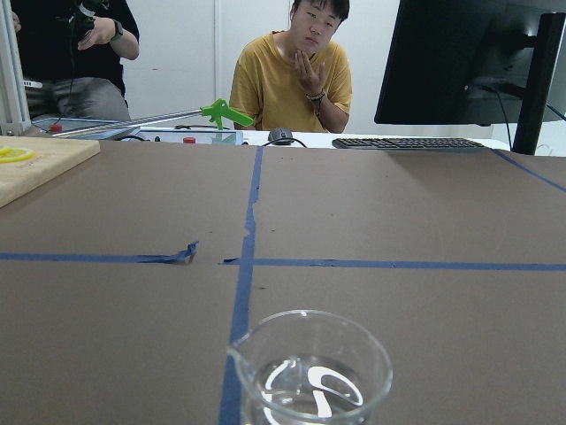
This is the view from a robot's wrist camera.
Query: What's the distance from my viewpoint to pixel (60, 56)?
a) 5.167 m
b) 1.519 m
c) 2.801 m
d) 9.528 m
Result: b
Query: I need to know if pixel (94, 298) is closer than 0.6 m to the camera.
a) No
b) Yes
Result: b
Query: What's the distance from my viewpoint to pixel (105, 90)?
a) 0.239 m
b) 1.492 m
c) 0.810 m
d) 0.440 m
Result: b
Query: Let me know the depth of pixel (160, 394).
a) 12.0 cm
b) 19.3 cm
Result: b
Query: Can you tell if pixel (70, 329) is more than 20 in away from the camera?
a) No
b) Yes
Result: a
